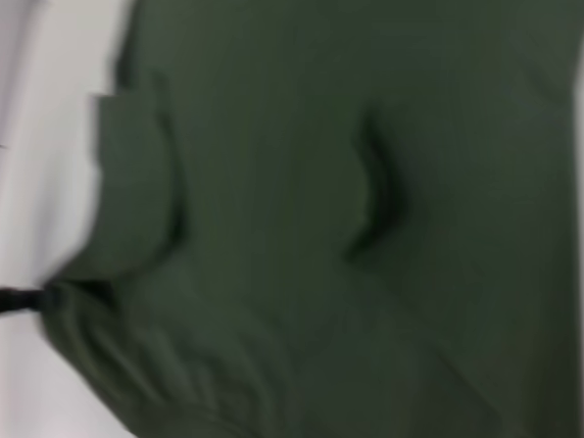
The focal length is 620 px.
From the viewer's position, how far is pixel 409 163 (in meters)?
0.344

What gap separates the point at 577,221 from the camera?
0.269 m

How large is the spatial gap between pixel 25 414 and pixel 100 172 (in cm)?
28.5

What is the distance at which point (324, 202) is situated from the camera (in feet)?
1.283

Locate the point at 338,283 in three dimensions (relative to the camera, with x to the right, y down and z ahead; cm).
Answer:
(2.8, 3.9, 37.1)

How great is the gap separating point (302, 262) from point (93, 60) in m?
0.467

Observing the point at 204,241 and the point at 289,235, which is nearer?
the point at 289,235

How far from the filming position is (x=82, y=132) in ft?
2.364

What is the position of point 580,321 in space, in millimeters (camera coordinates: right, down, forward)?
(123, 43, 262)

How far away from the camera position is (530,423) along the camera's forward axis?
0.270 m

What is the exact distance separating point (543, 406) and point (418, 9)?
0.755ft

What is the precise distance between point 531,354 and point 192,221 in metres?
0.303

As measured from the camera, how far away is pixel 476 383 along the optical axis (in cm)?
29.4

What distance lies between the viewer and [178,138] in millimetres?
547

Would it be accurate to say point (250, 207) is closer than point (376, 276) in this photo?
No

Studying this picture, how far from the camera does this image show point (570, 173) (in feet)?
0.902

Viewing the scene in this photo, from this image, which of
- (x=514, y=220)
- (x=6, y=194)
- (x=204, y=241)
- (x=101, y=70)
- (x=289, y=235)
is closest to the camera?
(x=514, y=220)

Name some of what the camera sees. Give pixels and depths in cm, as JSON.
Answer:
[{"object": "shirt", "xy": [367, 210], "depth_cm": 36.2}]
